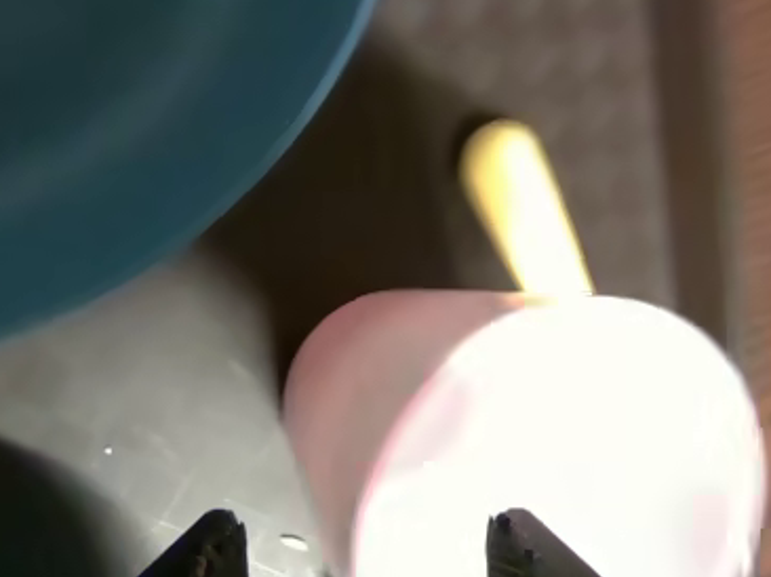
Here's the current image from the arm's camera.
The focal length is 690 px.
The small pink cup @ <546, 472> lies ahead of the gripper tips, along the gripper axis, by 1.6 cm.
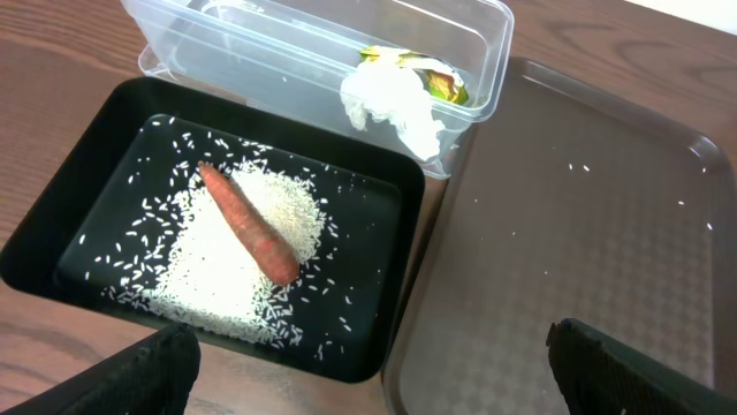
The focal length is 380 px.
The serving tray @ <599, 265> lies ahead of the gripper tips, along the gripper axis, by 22.7 cm.
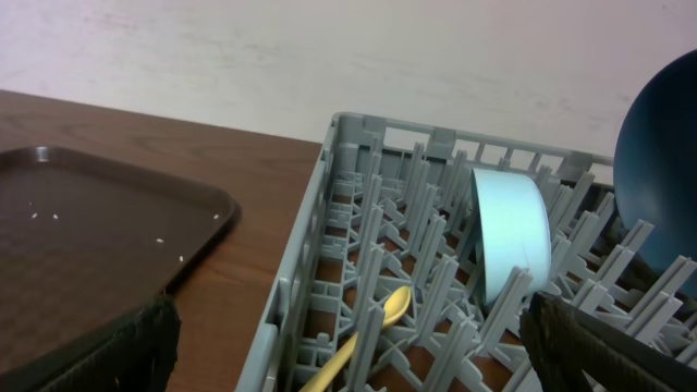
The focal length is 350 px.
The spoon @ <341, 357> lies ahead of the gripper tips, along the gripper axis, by 9.8 cm.
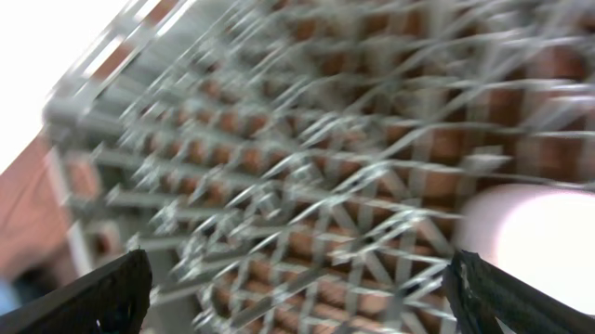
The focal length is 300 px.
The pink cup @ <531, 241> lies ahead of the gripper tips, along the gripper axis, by 6.6 cm.
